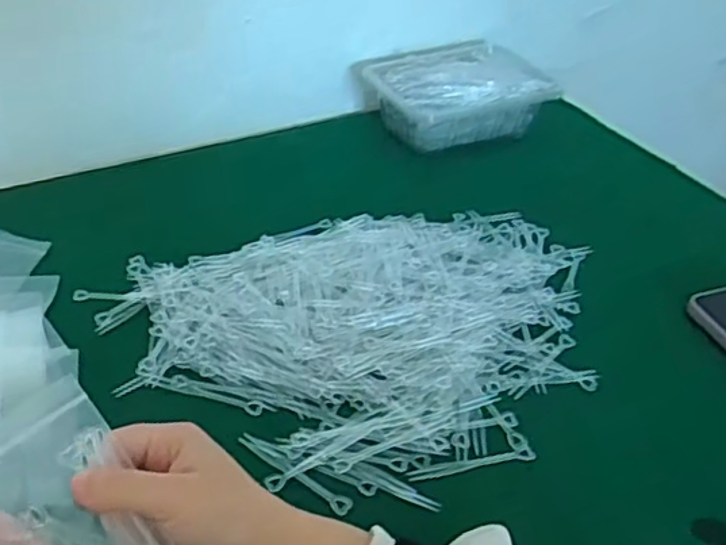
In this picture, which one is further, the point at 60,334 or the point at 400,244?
the point at 400,244

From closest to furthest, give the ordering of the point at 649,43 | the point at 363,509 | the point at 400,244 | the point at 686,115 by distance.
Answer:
the point at 363,509 < the point at 400,244 < the point at 649,43 < the point at 686,115

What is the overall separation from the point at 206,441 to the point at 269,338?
0.17 m

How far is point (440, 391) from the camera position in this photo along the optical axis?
1.758 feet

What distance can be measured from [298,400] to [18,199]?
1.138 ft

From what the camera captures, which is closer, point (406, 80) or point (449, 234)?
point (449, 234)

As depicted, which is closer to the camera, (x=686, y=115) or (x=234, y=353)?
(x=234, y=353)

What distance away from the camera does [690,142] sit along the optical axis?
46.44 inches

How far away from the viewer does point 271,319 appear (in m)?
0.57

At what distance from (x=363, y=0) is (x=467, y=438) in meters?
0.53

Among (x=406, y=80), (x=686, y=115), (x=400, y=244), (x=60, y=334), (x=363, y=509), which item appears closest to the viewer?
(x=363, y=509)

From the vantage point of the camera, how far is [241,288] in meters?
0.60

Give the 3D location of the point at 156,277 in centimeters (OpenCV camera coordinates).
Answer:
(-16.5, 0.4, 61.1)

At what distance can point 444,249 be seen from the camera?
2.158 ft

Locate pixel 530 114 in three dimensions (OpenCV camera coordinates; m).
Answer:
(0.167, -0.158, 0.821)

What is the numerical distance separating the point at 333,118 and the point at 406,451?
44.3 cm

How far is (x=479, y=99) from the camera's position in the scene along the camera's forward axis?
773 mm

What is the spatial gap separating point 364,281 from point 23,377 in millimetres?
259

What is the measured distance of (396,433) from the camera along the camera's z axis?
50.7 centimetres

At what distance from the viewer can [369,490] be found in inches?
18.82

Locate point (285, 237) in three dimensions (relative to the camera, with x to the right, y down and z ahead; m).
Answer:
(-0.066, -0.030, 0.664)

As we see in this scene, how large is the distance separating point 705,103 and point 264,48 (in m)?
0.70

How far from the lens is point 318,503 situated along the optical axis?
0.47 meters
